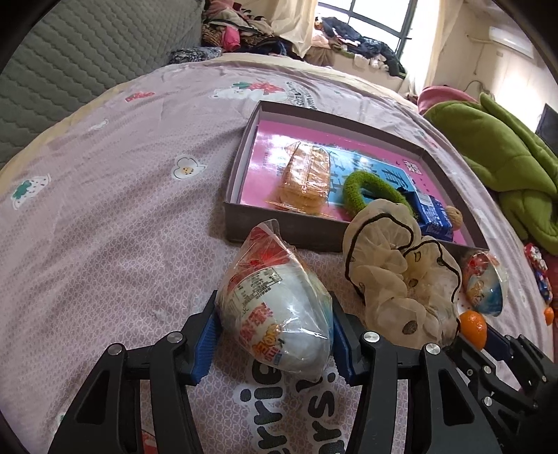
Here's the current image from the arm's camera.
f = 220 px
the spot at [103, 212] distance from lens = 0.131 meters
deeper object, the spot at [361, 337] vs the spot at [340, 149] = the spot at [340, 149]
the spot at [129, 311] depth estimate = 0.100 meters
